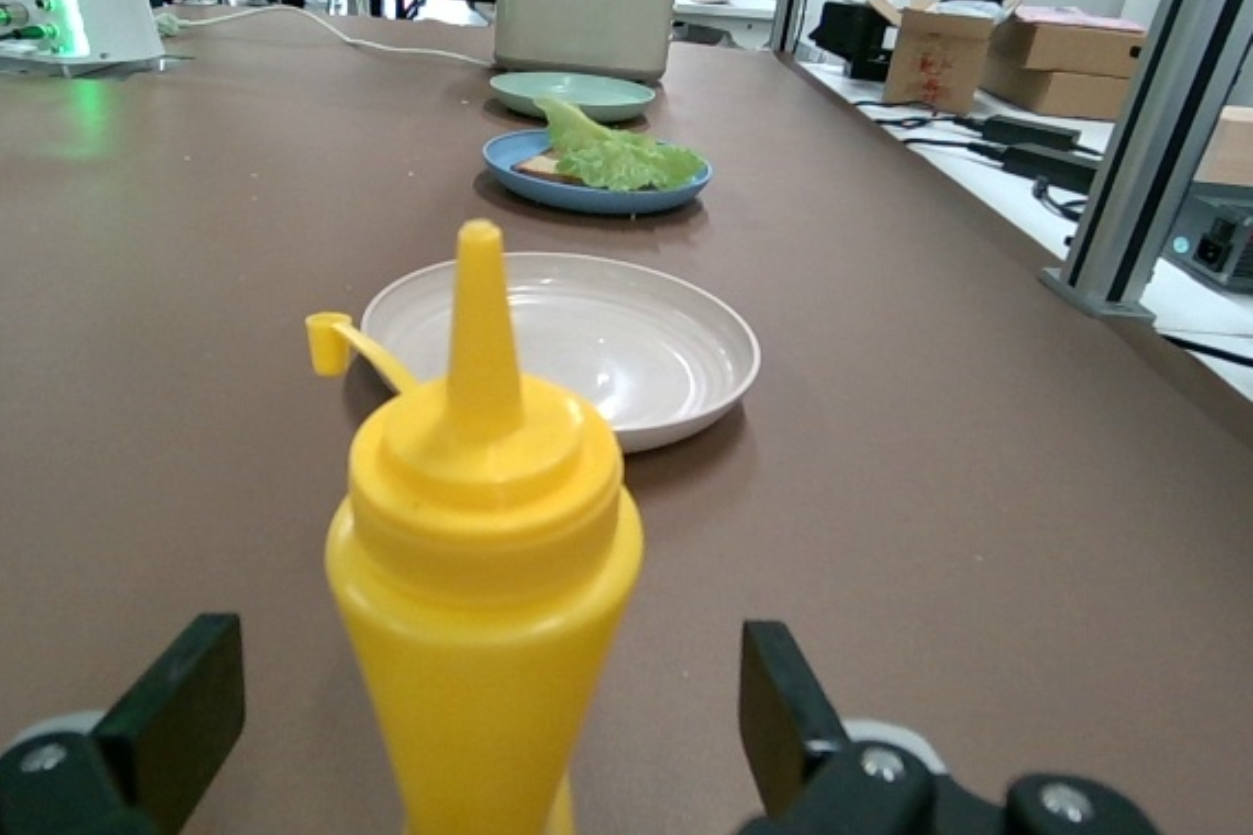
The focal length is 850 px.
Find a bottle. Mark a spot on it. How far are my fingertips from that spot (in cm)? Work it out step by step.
Where the fingertips would meet: at (499, 636), depth ≈ 16.4 cm
Bottle: at (484, 565), depth ≈ 10.7 cm
Forward = object depth - fingertip depth = 10.7 - 16.4 = -5.7 cm
Right of the fingertips ≈ 0.2 cm
Down from the fingertips ≈ -3.0 cm
Straight-line distance = sqrt(forward^2 + right^2 + down^2) = sqrt((-5.7)^2 + 0.2^2 + (-3.0)^2) = 6.4 cm
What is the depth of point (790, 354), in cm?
48.5
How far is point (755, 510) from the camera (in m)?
0.350
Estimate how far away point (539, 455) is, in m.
0.112
